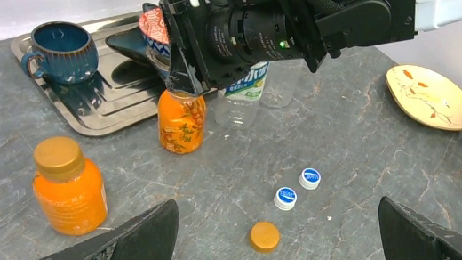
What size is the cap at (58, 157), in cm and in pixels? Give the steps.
Real size ≈ 4.2 cm
Opposite edges: (52, 138), (66, 180)
Size in the image = √((66 − 52)² + (180 − 138)²) = 44 px
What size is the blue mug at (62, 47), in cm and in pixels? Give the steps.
Real size ≈ 9.4 cm
Opposite edges: (55, 81), (68, 22)
Size in the image = √((68 − 55)² + (81 − 22)²) = 60 px
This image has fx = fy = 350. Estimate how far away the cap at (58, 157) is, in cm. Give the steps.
Depth = focal length × real size ÷ size in the image = 350 × 4.2 ÷ 44 = 33.4 cm
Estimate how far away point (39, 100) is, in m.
0.503
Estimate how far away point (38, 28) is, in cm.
50.3
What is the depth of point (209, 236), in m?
0.439
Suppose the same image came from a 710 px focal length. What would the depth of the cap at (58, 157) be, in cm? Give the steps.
Depth = focal length × real size ÷ size in the image = 710 × 4.2 ÷ 44 = 67.8 cm
